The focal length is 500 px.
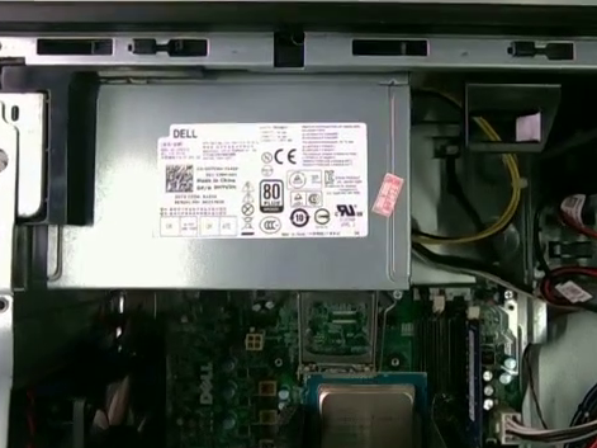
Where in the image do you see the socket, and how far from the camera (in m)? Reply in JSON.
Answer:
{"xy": [339, 330], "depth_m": 0.322}

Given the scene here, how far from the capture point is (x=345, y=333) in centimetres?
32.2

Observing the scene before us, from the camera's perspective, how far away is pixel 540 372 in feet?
1.067

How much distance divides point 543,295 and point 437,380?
84 millimetres

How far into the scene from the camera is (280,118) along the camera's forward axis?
18.8 centimetres

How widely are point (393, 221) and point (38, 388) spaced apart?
147 mm

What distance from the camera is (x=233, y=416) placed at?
12.72 inches

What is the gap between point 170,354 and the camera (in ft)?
1.080

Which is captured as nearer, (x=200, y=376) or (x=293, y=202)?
(x=293, y=202)

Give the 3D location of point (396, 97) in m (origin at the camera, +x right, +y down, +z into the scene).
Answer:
(0.037, -0.047, 0.185)

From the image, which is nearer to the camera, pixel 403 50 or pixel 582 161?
pixel 403 50

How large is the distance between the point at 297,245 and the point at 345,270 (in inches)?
0.79

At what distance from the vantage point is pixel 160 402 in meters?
0.275

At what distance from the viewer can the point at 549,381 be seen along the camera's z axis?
325mm

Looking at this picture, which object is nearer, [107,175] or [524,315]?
[107,175]

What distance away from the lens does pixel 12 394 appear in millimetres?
177

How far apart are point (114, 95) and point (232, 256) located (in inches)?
2.93

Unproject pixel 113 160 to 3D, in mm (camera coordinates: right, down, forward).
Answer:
(-68, -23, 191)
